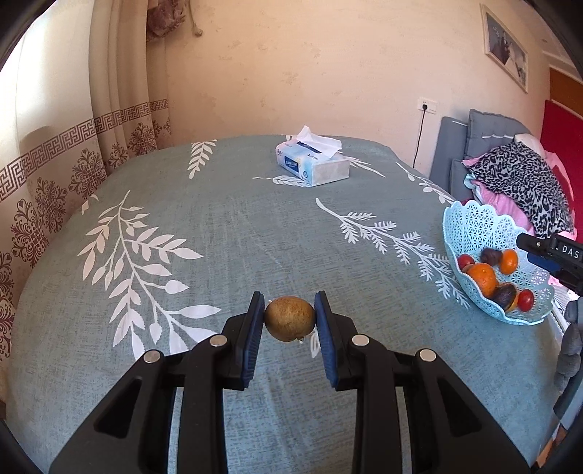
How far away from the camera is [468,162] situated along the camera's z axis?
3.562ft

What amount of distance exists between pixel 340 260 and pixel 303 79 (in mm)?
1067

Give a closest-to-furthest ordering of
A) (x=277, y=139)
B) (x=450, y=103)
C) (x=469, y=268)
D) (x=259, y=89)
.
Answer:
(x=469, y=268) < (x=277, y=139) < (x=259, y=89) < (x=450, y=103)

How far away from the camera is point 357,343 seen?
0.07 metres

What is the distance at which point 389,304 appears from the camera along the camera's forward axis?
20.7 centimetres

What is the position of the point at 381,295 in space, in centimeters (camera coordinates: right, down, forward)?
(9.6, 5.7, 21.5)

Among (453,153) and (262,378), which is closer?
(262,378)

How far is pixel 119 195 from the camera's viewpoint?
1.160ft

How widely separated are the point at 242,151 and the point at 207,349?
48.0 centimetres

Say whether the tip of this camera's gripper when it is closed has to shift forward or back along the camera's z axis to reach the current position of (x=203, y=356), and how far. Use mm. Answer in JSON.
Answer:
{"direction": "back", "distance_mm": 65}

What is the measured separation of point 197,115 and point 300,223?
0.99 metres

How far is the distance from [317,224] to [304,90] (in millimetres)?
989

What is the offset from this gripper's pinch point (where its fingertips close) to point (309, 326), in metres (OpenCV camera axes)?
(0.011, 0.009, -0.021)

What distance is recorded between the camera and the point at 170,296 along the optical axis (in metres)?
0.20

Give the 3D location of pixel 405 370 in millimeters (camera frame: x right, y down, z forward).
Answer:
(41, 46, 62)

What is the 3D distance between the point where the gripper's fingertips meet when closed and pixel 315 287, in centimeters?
9.9

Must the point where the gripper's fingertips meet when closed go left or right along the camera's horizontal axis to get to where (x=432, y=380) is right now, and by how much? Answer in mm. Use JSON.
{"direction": "right", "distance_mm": 45}

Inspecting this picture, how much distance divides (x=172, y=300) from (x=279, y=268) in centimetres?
11.9

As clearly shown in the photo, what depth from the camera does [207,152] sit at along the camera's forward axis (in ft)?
1.54

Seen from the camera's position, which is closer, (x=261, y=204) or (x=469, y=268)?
(x=469, y=268)

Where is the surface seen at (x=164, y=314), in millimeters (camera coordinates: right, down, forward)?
(-123, 72, 189)

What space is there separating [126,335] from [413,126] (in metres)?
1.62

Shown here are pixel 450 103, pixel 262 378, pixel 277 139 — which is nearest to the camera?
pixel 262 378

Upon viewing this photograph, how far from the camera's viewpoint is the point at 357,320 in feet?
0.64

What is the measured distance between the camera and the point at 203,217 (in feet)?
1.01

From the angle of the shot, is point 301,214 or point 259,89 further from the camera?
point 259,89

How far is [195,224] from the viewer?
29.5cm
